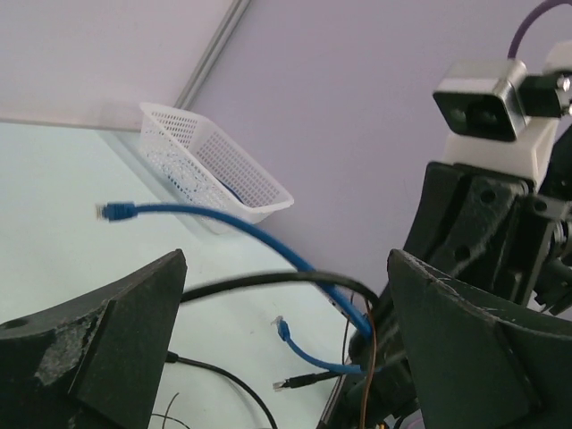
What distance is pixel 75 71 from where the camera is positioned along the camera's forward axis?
0.65 m

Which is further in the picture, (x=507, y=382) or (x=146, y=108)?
(x=146, y=108)

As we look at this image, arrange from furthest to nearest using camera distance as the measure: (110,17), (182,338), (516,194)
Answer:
(110,17)
(182,338)
(516,194)

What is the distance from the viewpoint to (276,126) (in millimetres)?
875

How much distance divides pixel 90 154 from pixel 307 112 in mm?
478

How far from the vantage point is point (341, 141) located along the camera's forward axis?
0.82 meters

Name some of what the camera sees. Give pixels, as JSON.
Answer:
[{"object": "blue cable", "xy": [238, 222]}, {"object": "black cable", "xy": [268, 281]}]

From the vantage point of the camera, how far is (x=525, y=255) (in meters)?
0.19

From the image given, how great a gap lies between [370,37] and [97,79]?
22.90 inches

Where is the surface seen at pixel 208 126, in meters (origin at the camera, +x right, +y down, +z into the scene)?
(-0.214, -0.241, 0.927)

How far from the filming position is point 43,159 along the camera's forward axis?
1.864 feet

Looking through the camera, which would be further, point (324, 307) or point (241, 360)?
point (324, 307)

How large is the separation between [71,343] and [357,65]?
823 millimetres

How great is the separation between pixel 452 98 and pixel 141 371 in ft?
0.64

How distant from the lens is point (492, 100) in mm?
176

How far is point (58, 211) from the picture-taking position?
0.51 meters

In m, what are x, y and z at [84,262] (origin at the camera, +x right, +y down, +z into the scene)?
(-0.277, 0.061, 0.468)

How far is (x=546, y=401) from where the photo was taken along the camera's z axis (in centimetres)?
6.1
